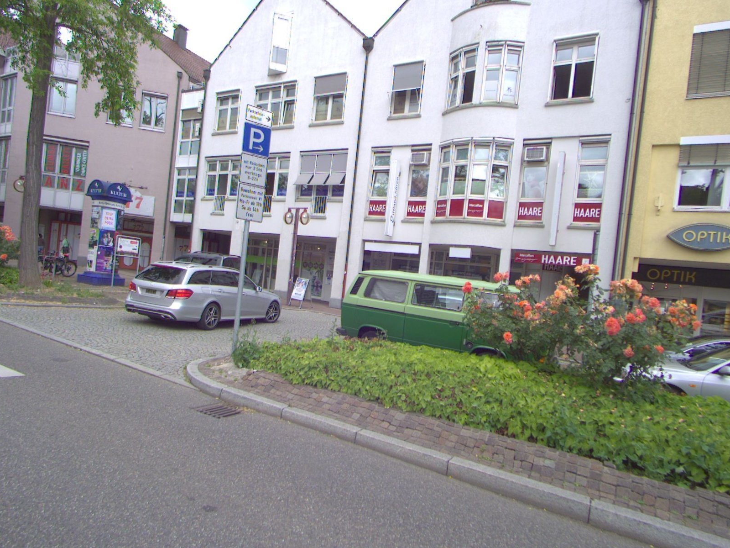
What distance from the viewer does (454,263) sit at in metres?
20.4

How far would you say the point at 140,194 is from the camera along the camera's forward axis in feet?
89.0

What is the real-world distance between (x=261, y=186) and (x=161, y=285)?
470 cm

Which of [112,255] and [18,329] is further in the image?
[112,255]

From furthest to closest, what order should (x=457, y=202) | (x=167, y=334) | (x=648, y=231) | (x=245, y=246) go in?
(x=245, y=246), (x=457, y=202), (x=648, y=231), (x=167, y=334)

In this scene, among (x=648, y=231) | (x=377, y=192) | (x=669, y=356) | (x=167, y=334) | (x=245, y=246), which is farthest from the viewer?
(x=245, y=246)

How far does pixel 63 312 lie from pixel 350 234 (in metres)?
11.8

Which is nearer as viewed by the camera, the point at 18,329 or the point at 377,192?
the point at 18,329

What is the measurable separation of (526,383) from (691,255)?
481 inches

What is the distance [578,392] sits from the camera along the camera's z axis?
5044 millimetres

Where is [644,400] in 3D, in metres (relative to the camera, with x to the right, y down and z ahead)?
(2.94, 1.28, 4.82)

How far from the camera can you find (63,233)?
28673 millimetres

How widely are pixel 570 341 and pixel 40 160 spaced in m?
13.9

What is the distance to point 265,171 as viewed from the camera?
260 inches

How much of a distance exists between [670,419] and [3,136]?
3448cm

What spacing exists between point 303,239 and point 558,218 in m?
12.7

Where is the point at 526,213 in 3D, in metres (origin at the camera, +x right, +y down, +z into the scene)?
(5.87, -2.11, 16.69)

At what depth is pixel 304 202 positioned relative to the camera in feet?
69.8

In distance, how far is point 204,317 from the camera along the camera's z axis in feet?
34.0

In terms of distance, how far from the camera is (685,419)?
4458mm

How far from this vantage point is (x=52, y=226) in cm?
2917

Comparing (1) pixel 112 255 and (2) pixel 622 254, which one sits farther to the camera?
(1) pixel 112 255

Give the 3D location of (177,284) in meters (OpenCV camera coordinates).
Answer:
(-4.25, 0.23, 10.03)
